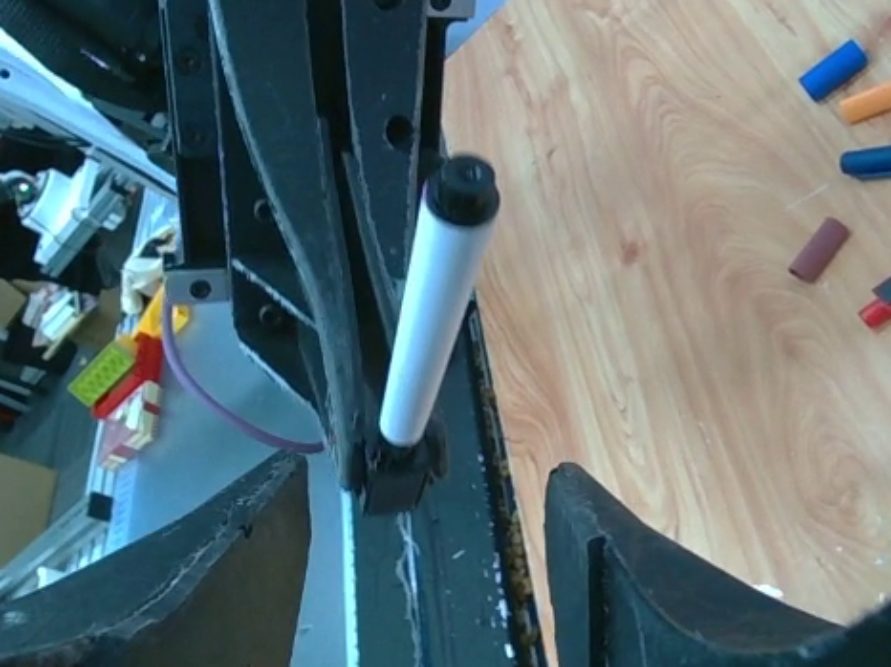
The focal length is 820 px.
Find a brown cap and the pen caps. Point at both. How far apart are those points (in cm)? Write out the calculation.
Brown cap: at (817, 251), depth ≈ 38.3 cm
Pen caps: at (888, 161), depth ≈ 37.5 cm
Offset across the image ≈ 5.0 cm
Depth offset = 38.3 − 37.5 = 0.8 cm
Straight-line distance = √(offset across the image² + depth offset²) = √(5.0² + 0.8²) = 5.1 cm
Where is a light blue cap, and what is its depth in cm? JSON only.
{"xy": [830, 67], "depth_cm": 41.5}
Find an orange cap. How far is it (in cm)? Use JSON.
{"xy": [876, 104], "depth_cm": 39.4}
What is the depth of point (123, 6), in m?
0.25
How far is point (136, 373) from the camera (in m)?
0.91
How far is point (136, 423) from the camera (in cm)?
87.4
